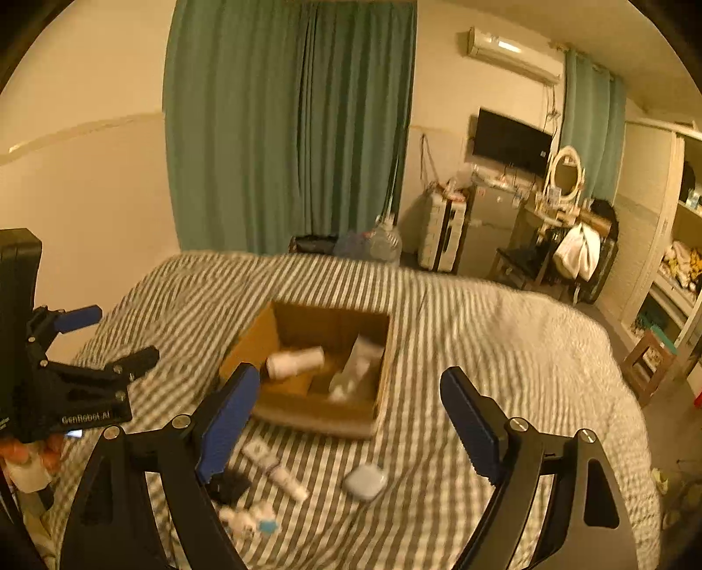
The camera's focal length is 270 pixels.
Checking: how far is pixel (x=501, y=104) from my camera right now (cm)? 160.3 centimetres
Order pixel (x=564, y=226) and pixel (x=394, y=194) by distance to the camera: which is closest? pixel (x=564, y=226)
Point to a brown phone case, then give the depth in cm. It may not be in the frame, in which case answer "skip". skip
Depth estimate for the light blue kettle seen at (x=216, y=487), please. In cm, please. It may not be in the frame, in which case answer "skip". skip
Point to a white tube, then give the depth in cm. It may not be in the frame, in which case answer "skip". (x=274, y=469), 30.0 centimetres
